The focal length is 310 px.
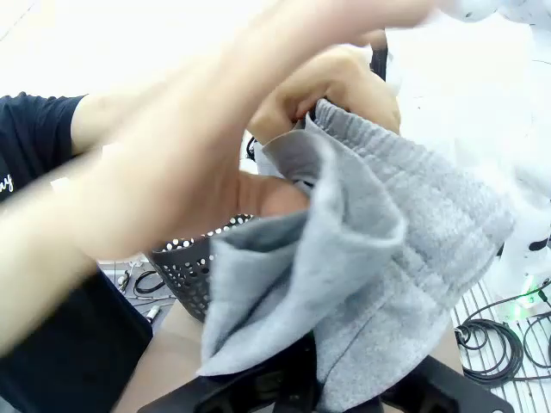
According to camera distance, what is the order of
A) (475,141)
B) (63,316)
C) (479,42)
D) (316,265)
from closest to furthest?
(316,265), (63,316), (479,42), (475,141)

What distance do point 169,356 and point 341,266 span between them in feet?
1.903

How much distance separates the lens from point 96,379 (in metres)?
0.454

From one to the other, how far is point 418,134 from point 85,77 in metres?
2.144

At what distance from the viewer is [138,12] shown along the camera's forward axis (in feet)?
4.834

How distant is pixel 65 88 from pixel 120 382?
2157mm

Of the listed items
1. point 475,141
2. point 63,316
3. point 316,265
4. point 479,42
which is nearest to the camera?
point 316,265

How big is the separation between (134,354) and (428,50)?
1720 millimetres

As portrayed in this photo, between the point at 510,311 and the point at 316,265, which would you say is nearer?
the point at 316,265

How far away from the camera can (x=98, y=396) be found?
0.443 meters

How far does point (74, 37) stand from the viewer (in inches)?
62.16

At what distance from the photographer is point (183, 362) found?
0.518 metres

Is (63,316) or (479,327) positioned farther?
(479,327)

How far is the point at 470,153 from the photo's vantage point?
1.487 meters

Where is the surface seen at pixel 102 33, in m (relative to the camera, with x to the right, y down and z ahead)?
(-1.109, -1.138, 1.558)

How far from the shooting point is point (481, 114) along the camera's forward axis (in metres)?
1.373

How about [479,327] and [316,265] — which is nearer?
[316,265]

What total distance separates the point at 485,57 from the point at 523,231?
4.154 ft

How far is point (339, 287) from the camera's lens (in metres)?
0.074

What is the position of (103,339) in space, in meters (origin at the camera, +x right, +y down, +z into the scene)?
(-0.327, 0.246, 0.496)

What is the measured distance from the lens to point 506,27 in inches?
43.46

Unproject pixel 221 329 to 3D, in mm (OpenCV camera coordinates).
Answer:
(-15, 34, 84)

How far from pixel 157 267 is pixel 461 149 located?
163.8cm
